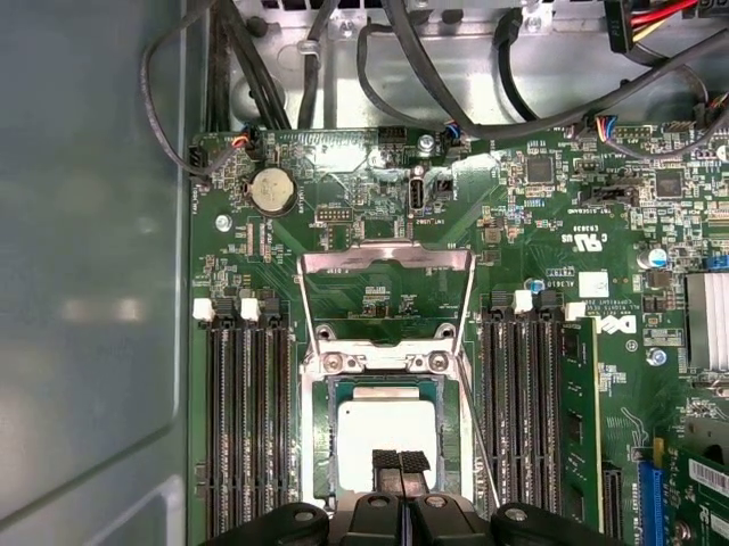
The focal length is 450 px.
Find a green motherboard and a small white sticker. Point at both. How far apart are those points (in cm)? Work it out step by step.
Green motherboard: pixel (342, 171), depth ≈ 21.0 cm
Small white sticker: pixel (592, 283), depth ≈ 20.2 cm
Gap across the image ≈ 12.5 cm
Depth gap = 21.0 − 20.2 = 0.8 cm
Straight-line distance = √(gap across the image² + depth gap²) = √(12.5² + 0.8²) = 12.5 cm
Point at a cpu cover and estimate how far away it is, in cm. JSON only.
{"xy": [386, 259], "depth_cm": 20.5}
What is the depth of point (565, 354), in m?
0.190
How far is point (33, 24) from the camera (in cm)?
11.9
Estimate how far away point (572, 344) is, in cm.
18.5
